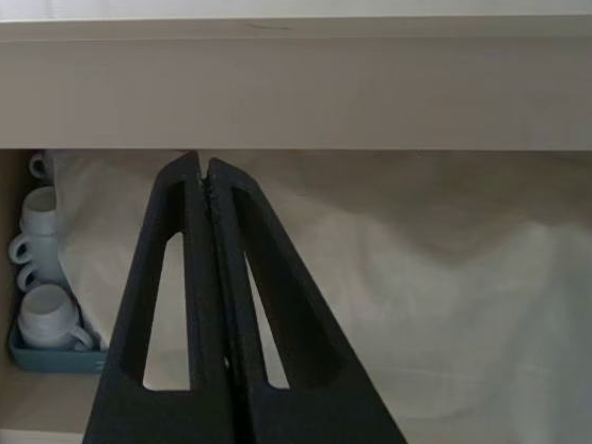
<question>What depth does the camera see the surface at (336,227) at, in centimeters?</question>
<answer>74.6 cm</answer>
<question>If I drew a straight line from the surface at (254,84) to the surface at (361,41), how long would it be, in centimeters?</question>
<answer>7.5 cm</answer>
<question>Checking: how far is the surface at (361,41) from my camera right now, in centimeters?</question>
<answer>46.9 cm</answer>
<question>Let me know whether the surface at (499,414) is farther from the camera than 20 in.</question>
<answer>yes</answer>
